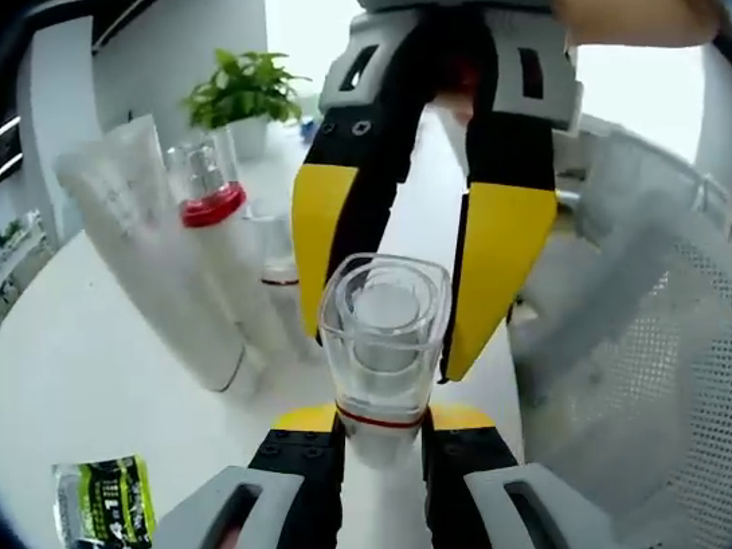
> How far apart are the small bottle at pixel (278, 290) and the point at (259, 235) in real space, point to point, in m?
They're about 0.03 m apart.
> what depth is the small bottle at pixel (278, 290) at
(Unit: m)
The camera is 0.15 m from the small bottle at pixel (278, 290).
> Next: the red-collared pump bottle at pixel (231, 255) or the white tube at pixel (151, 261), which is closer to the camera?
The white tube, I think.
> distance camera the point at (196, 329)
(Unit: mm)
I'd say 130 mm.
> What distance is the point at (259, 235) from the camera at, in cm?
14 cm from the camera.
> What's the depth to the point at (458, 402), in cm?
I'd estimate 17 cm.
